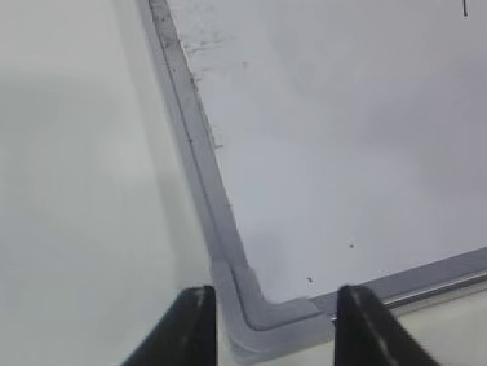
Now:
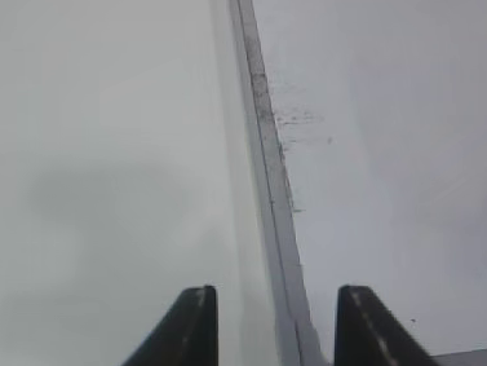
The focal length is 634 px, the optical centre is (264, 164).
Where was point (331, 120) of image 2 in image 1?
[243, 40]
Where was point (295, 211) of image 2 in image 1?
[216, 147]
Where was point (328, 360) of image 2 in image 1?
[271, 301]
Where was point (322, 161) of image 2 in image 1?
[238, 87]
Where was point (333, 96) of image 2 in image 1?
[243, 12]
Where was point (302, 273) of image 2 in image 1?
[232, 213]
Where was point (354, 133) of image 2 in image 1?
[270, 52]
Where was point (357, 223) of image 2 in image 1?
[283, 150]
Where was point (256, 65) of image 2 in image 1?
out of view
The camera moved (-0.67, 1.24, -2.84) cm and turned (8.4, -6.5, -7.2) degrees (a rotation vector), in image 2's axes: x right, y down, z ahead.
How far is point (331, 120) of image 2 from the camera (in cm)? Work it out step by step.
Match in image 1: (243, 40)
Lens distortion: small
Corrected for the turn = (243, 40) rotated by (-8.4, 6.5, 7.2) degrees = (324, 137)
Disparity in y = 137 − 120 = 17 px
Pixels from centre = 137 − 164 = -27 px
Depth = (focal length × move down − pixels from centre × move ahead) ÷ disparity = (634 × 1.24 − (-27) × (-2.84)) ÷ 17 = (786.16 − 76.68) ÷ 17 = 709.48 ÷ 17 = 41.7 cm
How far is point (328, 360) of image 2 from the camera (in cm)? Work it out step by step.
Match in image 1: (271, 301)
Lens distortion: small
Corrected for the turn = (271, 301) rotated by (-8.4, 6.5, 7.2) degrees = (321, 408)
Disparity in y = 408 − 360 = 48 px
Pixels from centre = 408 − 164 = 244 px
Depth = (focal length × move down − pixels from centre × move ahead) ÷ disparity = (634 × 1.24 − 244 × (-2.84)) ÷ 48 = (786.16 − (-692.96)) ÷ 48 = 1479.12 ÷ 48 = 30.8 cm
